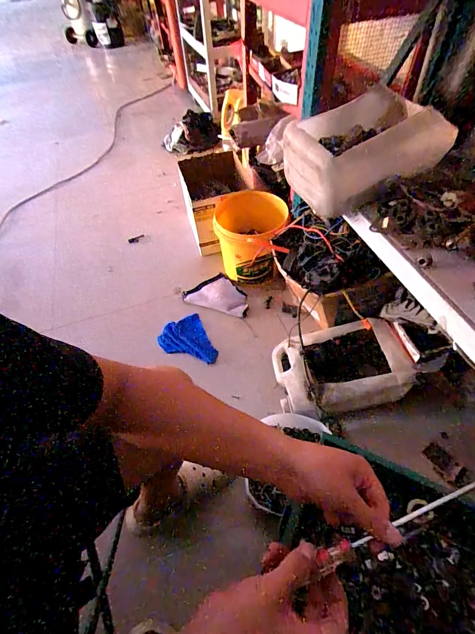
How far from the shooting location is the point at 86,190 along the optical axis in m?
1.740

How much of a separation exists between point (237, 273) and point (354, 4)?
75.8 centimetres

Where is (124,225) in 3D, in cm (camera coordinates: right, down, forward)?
(-53.9, -43.8, 152.7)

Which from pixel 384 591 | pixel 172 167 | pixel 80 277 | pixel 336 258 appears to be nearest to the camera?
pixel 384 591

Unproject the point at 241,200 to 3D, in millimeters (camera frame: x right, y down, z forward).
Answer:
(12, -407, 1117)

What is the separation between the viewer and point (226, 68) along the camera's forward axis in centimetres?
188.3

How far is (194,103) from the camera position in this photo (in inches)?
88.08

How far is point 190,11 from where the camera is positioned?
2013 millimetres

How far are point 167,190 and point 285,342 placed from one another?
1.001 m

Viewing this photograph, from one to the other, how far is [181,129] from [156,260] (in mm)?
901

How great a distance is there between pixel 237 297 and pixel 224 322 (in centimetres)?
11.1

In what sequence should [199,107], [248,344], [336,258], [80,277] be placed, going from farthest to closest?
[199,107] → [80,277] → [248,344] → [336,258]

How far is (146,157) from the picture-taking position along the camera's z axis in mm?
1851

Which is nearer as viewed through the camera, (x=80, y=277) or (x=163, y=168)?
(x=80, y=277)

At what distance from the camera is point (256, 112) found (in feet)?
4.176

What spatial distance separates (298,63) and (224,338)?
3.256 feet

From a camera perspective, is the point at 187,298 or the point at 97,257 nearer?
the point at 187,298

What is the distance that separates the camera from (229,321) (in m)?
1.121

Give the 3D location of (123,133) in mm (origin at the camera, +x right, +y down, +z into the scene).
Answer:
(-696, -1126, 1955)

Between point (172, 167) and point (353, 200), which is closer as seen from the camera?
point (353, 200)

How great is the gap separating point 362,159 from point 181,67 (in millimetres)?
2131

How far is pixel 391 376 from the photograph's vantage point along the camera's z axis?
0.838 m

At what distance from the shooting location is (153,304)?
1.197 meters
